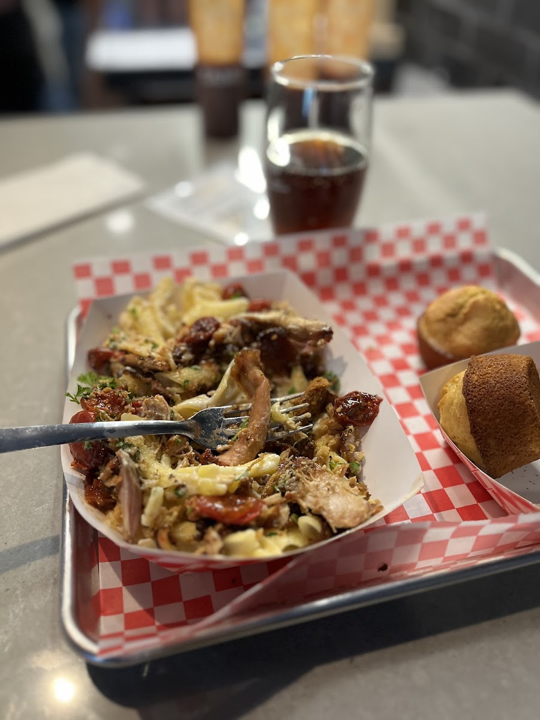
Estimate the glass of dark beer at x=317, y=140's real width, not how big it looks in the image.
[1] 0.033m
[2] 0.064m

[2] 0.064m

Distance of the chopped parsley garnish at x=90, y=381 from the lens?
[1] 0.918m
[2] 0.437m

[2] 0.437m

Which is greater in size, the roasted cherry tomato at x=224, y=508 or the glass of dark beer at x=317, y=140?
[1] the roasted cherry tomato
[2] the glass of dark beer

[2] the glass of dark beer

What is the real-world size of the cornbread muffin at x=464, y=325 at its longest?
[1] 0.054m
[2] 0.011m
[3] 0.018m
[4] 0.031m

[1] 0.054m

